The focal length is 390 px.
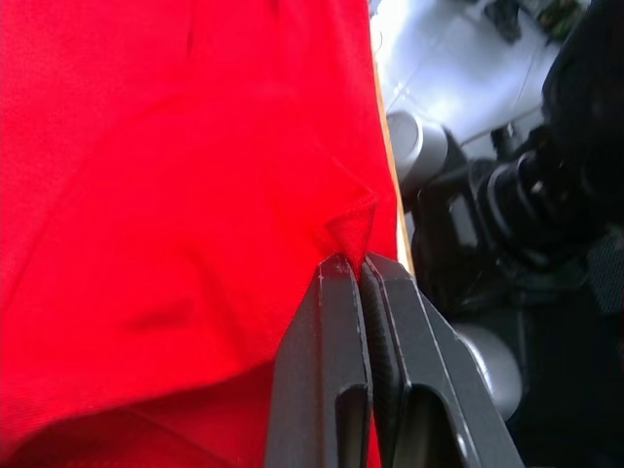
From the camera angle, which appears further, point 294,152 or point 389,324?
point 294,152

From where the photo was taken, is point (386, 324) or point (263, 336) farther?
point (263, 336)

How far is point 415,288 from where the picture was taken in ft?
0.25

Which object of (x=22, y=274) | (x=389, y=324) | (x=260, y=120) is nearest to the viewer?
(x=389, y=324)

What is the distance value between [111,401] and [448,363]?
0.07m

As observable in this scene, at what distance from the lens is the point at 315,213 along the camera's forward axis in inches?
4.37

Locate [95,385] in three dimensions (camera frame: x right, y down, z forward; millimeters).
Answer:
(-48, 34, 84)

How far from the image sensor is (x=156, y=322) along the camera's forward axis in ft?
0.32

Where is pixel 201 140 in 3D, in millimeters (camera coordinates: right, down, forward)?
(-36, -30, 125)

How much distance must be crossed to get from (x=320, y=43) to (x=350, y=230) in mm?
112

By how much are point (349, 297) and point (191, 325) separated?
0.156 ft

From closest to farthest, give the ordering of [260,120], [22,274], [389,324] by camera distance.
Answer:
[389,324], [22,274], [260,120]

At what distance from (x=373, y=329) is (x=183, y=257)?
0.194 feet

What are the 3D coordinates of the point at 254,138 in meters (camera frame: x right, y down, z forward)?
(-0.019, -0.032, 0.131)

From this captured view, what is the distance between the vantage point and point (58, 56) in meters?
0.12

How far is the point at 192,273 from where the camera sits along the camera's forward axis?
0.10 meters

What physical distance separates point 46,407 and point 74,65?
104 millimetres

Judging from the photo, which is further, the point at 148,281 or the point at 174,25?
the point at 174,25

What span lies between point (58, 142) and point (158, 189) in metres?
0.03

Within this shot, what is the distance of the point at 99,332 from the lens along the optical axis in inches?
3.59

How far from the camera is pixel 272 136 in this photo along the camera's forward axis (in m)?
0.13

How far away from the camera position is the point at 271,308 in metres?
0.10

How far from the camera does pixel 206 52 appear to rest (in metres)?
0.15
